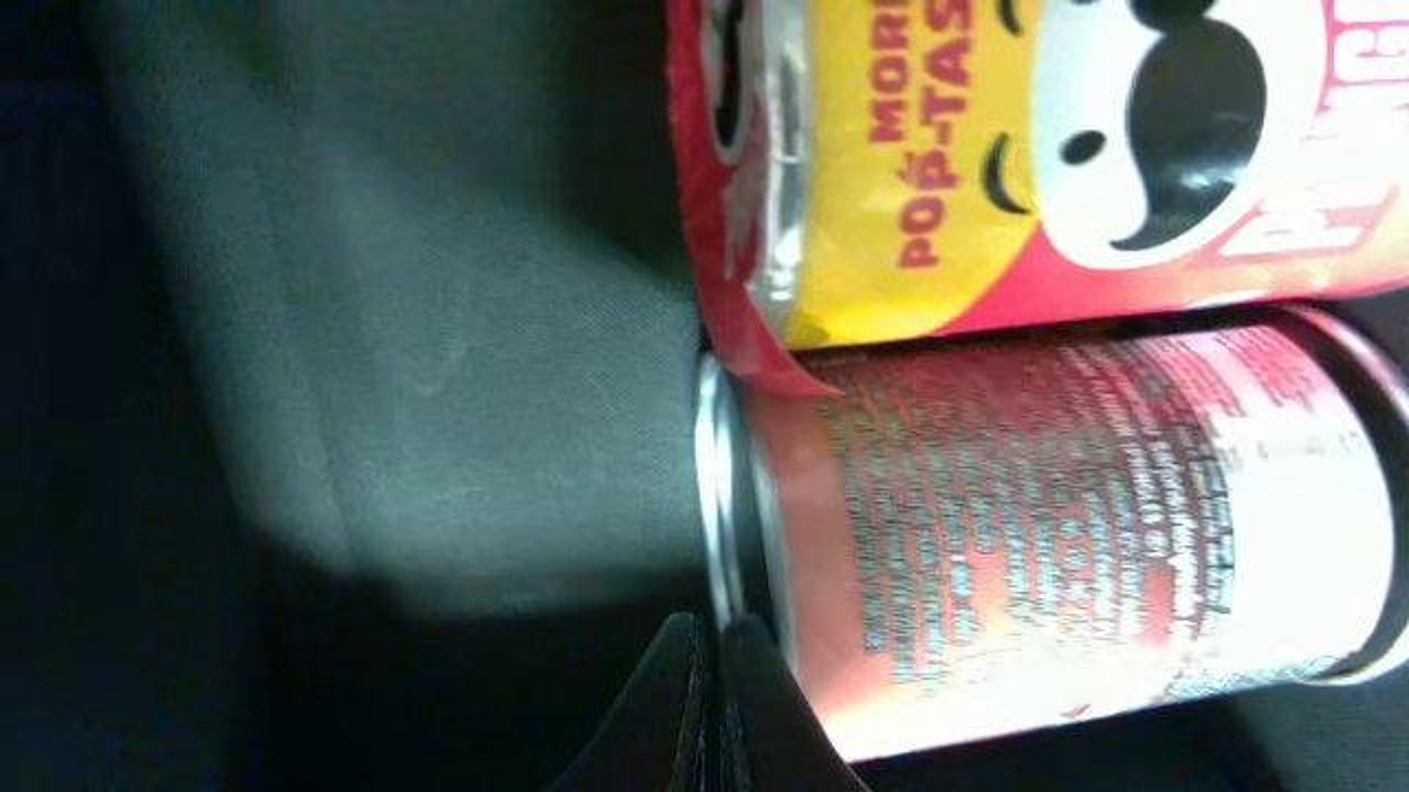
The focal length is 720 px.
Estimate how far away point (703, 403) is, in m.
0.142
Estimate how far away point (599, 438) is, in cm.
14.3
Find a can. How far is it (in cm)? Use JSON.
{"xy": [1049, 535], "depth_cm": 8.9}
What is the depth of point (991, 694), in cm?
8.9
